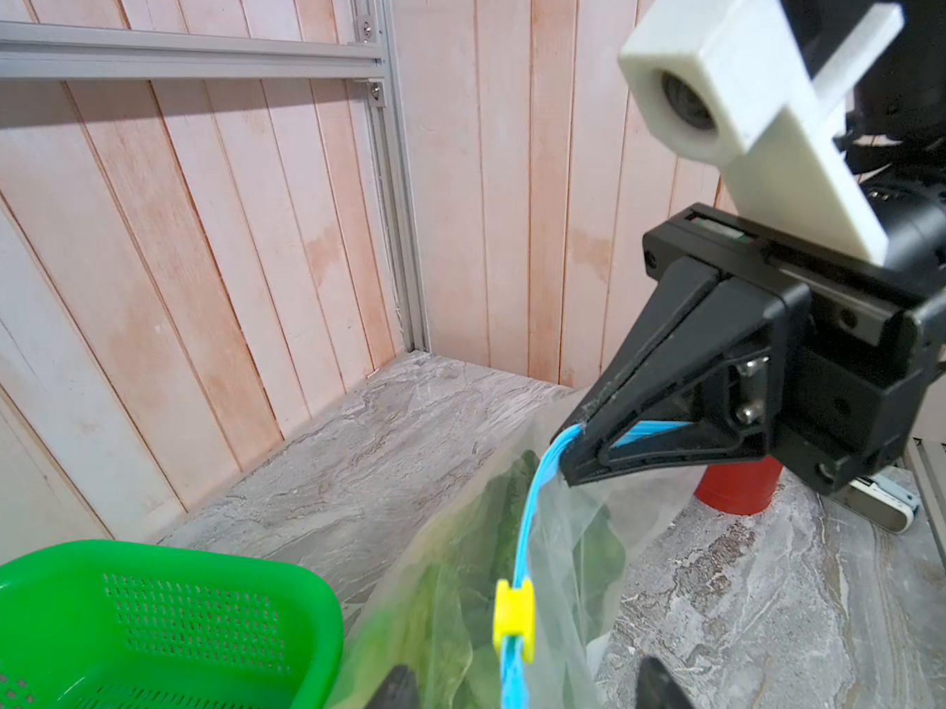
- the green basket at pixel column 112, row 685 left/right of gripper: Left.
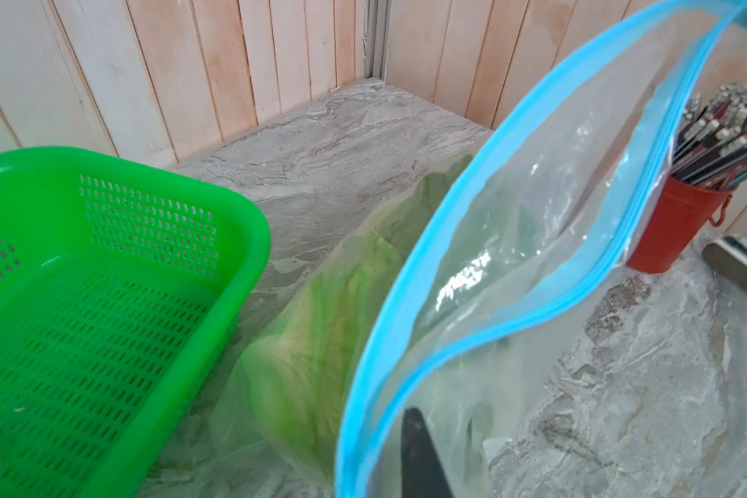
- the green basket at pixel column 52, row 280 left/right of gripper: Left.
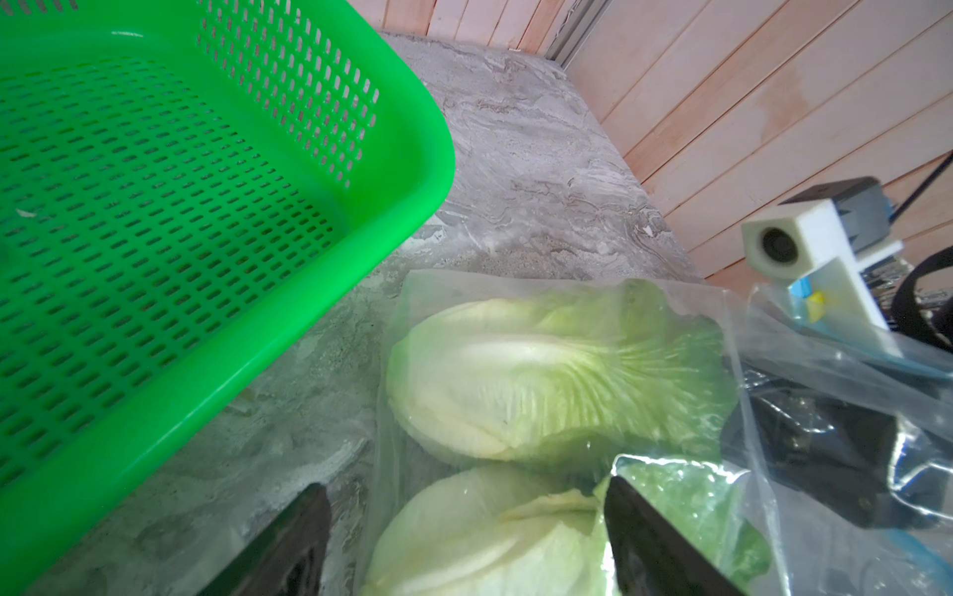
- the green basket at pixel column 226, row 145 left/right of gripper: Left.
